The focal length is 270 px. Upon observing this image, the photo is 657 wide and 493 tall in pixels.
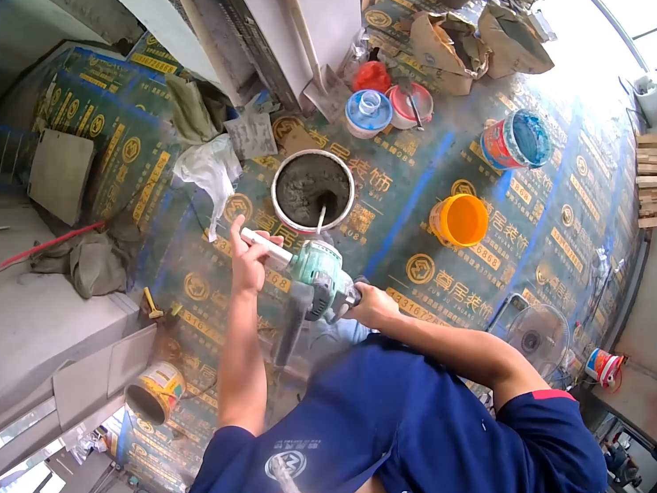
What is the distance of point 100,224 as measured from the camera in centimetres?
125.8

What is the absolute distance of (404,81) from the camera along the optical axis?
107.7cm

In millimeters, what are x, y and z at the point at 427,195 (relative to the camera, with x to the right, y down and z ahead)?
(517, -270, 1348)

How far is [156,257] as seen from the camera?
51.93 inches

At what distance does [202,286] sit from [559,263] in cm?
228.2

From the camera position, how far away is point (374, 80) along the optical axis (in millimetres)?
1195

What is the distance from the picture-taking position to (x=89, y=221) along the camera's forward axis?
1.22m

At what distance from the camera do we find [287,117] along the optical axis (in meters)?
1.31

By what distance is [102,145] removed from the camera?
1.23 metres

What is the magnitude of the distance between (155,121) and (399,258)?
1611 mm

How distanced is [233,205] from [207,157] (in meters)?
0.28

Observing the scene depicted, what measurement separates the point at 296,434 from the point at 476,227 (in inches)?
48.95

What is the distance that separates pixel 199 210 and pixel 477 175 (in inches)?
60.26

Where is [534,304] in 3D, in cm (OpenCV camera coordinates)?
(138.6, 37.9, 141.3)

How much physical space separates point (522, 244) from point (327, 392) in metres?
1.59

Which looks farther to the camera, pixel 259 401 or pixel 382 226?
pixel 382 226

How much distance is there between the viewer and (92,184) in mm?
1205

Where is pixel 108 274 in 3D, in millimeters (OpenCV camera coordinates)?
(-1288, 154, 1203)

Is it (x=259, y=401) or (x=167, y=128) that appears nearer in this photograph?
(x=259, y=401)

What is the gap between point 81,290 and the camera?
100.2 cm
